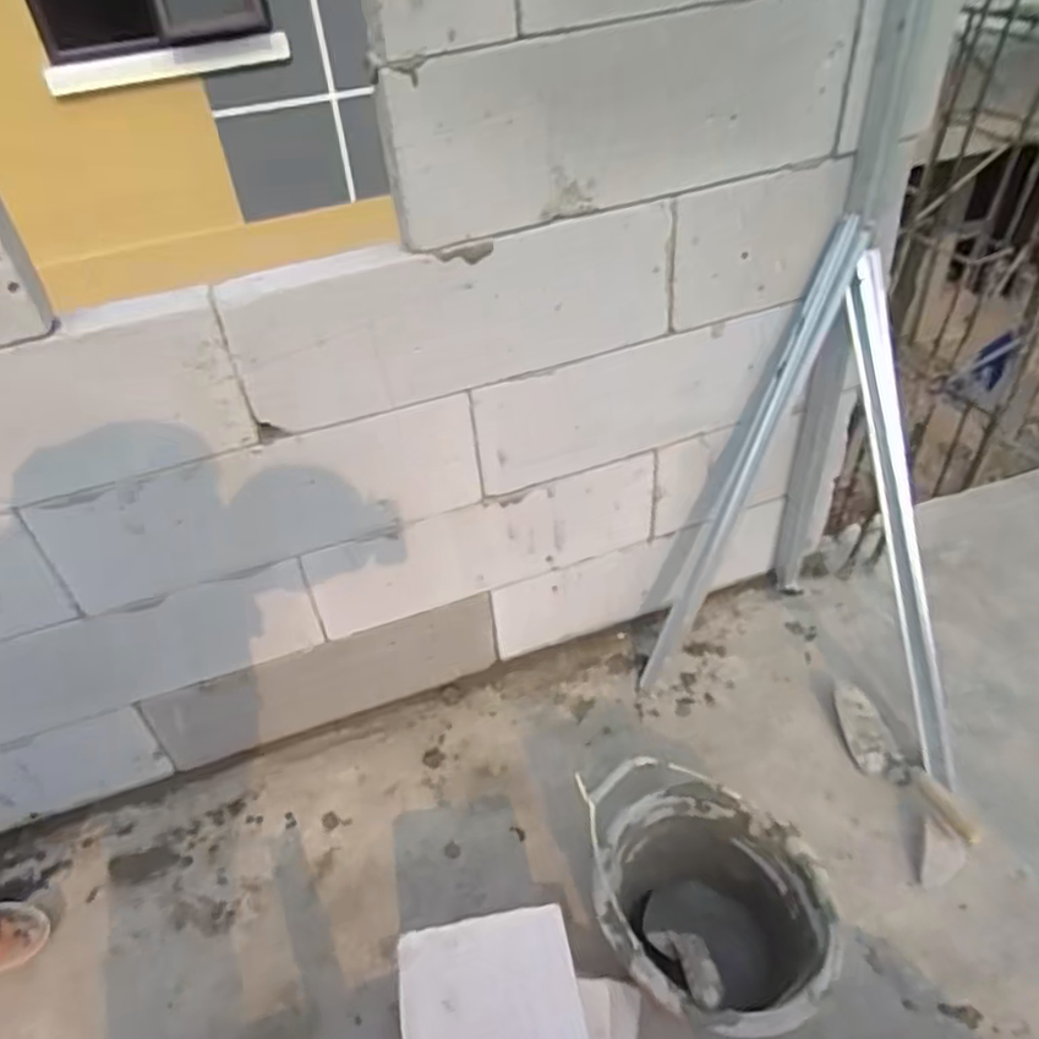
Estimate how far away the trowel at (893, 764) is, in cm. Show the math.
Edges: (833, 688), (971, 846)
Real size ≈ 34.3 cm
Size in pixels = sqrt((971 - 833)^2 + (846 - 688)^2) = 210 px
Focal length ≈ 750 px
Depth = focal length * real size / size in pixels = 750 * 34.3 / 210 = 122.5 cm
